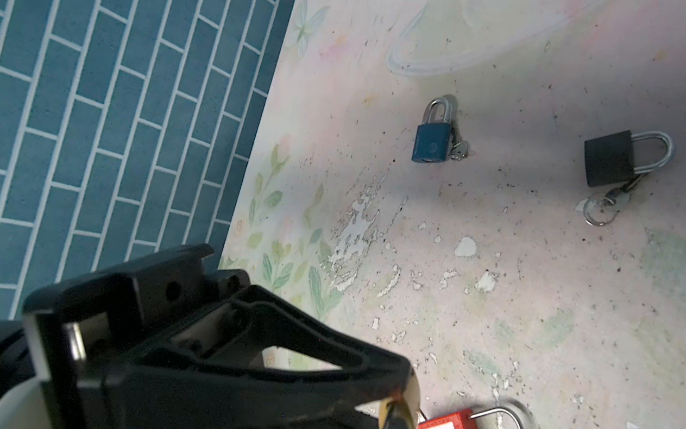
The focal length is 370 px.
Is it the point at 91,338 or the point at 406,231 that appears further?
the point at 406,231

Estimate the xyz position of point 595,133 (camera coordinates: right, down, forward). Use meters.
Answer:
(0.189, -0.056, 0.258)

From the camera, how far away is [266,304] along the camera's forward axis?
145 millimetres

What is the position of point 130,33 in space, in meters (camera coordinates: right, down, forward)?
(-0.323, -0.260, 0.613)

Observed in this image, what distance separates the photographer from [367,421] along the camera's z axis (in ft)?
0.30

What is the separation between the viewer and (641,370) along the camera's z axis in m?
0.21

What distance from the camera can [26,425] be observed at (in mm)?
106

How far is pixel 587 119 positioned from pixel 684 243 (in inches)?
4.13

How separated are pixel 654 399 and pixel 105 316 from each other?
0.933ft

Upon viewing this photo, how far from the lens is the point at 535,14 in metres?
0.32

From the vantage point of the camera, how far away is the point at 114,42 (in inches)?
23.79

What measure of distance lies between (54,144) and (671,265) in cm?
73.9

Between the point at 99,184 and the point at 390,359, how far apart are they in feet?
2.16

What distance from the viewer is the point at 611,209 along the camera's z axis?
0.777ft

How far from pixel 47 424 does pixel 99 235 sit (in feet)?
2.02

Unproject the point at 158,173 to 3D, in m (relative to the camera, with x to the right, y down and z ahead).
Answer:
(-0.314, -0.064, 0.676)

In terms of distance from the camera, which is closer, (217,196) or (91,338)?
(91,338)

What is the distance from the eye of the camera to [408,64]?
425mm

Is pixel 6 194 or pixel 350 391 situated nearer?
pixel 350 391

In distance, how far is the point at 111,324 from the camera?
0.12 m

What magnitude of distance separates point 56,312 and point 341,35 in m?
0.52

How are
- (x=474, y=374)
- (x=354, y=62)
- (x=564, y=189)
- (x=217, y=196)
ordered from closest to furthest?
1. (x=564, y=189)
2. (x=474, y=374)
3. (x=354, y=62)
4. (x=217, y=196)

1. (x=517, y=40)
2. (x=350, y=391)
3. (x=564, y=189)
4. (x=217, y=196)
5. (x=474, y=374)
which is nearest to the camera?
(x=350, y=391)
